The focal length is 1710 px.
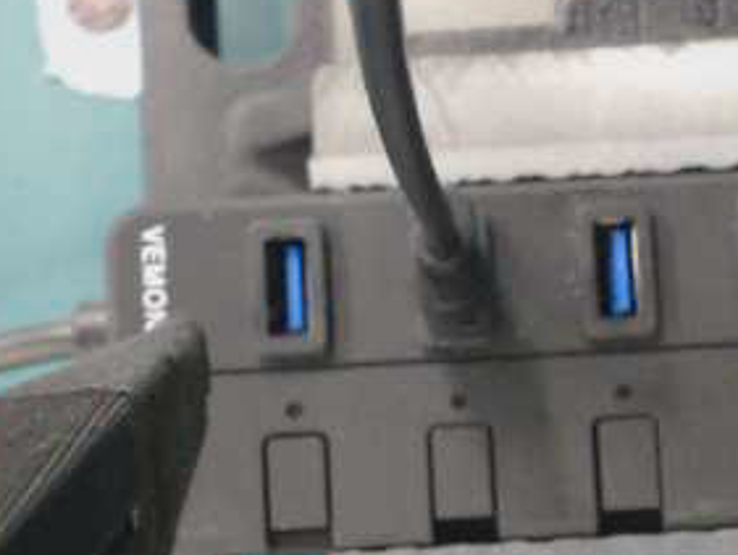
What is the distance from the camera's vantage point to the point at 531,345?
21.1 centimetres

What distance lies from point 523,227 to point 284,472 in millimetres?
42

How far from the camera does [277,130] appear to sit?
0.257 m

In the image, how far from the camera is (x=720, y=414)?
0.682 feet

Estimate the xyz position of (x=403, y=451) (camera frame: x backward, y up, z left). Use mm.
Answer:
(-209, -21, -4)

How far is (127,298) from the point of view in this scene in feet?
0.705

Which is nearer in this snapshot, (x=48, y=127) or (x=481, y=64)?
(x=481, y=64)

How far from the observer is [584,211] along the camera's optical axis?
0.212m

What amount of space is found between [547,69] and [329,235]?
1.39 inches

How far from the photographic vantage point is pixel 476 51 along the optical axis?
0.222 meters

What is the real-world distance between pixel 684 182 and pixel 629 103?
0.50 inches

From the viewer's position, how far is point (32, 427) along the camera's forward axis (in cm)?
12.2

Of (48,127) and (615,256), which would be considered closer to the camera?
(615,256)

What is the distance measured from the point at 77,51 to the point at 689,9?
103 mm

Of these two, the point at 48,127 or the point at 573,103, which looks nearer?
the point at 573,103

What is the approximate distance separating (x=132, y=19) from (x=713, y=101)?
0.338 ft

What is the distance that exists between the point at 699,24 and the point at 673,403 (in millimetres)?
52

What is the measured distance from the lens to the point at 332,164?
21.8 centimetres

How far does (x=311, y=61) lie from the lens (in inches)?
10.34

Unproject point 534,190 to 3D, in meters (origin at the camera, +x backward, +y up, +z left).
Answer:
(-0.215, 0.011, -0.021)

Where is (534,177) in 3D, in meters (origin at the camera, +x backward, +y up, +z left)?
(-0.219, 0.013, -0.021)
